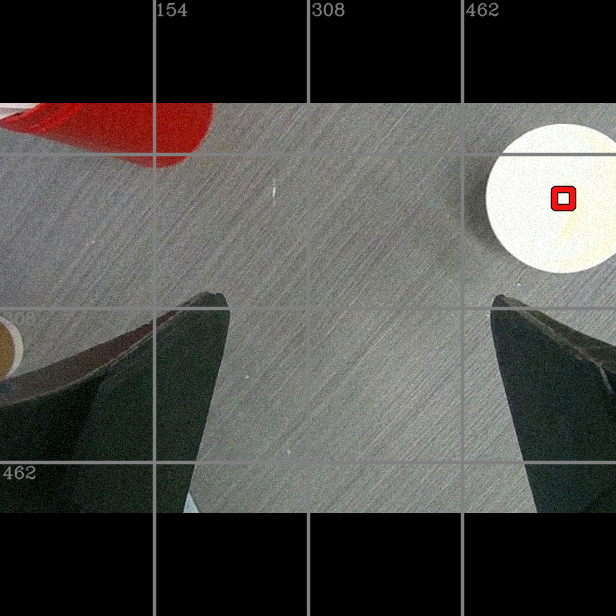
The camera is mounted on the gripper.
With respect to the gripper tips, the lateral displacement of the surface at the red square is 15 centimetres to the right.
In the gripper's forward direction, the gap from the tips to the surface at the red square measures 17 centimetres.
